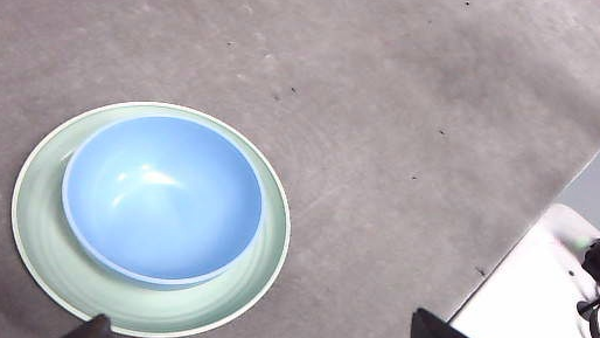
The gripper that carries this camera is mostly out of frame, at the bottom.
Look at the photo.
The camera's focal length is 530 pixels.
closer object to fingertips the green plate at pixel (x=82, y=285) vs the blue bowl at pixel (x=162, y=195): The green plate.
